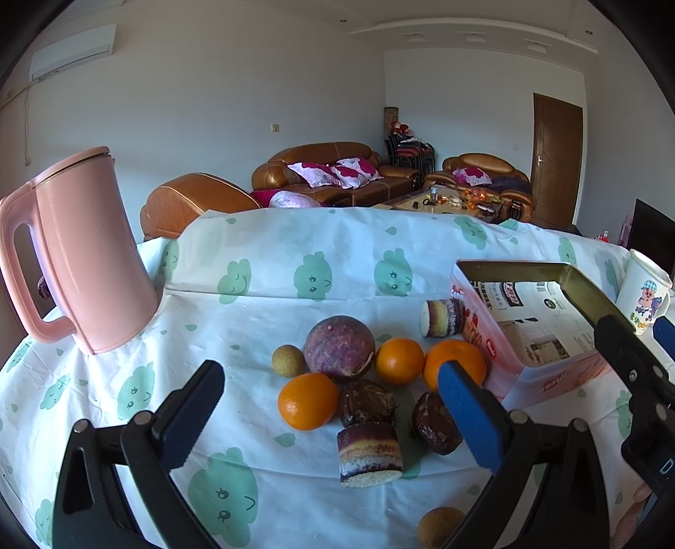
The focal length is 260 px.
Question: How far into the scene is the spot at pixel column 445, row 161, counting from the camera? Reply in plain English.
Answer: Around 337.6 cm.

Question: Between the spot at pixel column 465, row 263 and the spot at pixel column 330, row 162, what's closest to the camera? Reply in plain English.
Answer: It's the spot at pixel column 465, row 263.

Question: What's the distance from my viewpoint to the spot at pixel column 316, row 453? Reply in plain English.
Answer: About 13.7 cm from the camera.

